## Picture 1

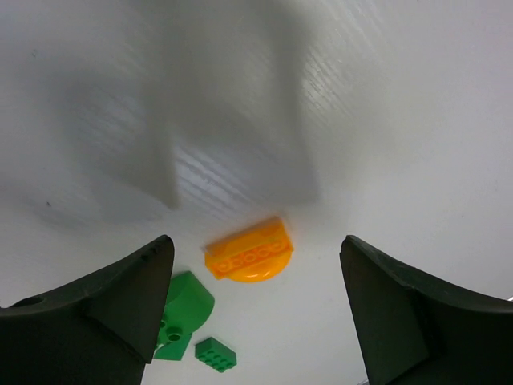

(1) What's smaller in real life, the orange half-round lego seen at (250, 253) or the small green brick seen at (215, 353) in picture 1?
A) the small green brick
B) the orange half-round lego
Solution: A
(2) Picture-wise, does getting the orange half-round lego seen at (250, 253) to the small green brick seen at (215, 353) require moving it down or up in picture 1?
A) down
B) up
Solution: A
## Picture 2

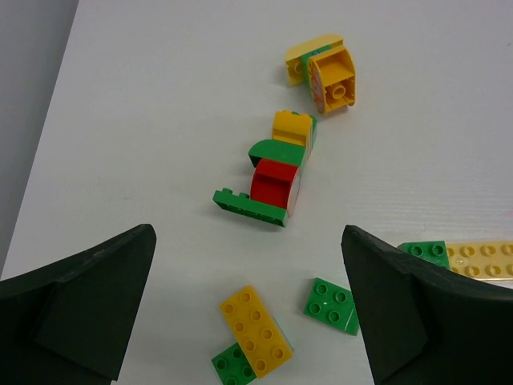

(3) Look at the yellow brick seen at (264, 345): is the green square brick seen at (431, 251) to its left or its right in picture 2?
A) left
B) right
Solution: B
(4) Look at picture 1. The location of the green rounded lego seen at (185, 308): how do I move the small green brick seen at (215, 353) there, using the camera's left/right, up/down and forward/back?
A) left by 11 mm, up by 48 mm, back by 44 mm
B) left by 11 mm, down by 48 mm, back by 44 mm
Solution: A
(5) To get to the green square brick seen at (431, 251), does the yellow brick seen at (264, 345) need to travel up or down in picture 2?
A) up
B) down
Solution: A
